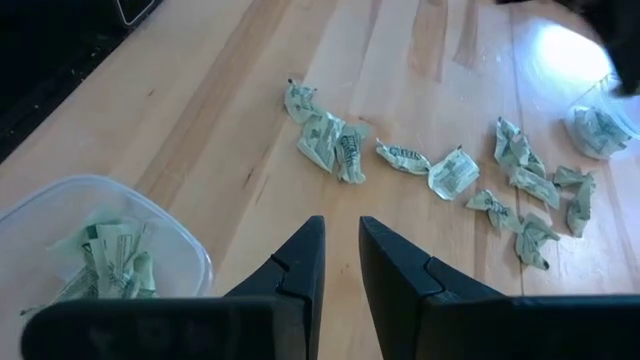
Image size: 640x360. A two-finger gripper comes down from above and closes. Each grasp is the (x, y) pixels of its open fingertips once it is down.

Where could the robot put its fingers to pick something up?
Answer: [[549, 186], [597, 217]]

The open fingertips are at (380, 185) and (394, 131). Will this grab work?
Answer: Yes

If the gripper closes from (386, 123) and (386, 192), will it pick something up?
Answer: Yes

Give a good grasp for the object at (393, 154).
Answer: [[400, 181], [402, 143]]

